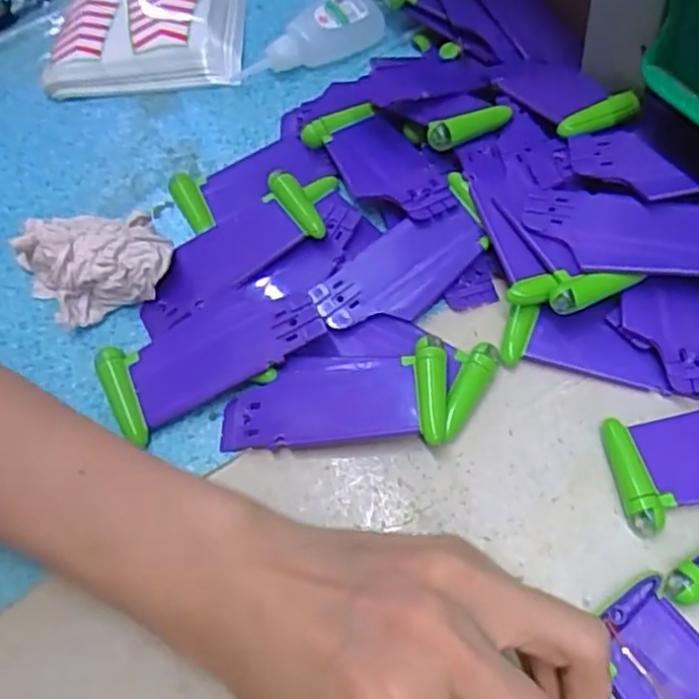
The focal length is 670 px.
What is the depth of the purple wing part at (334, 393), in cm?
26.7
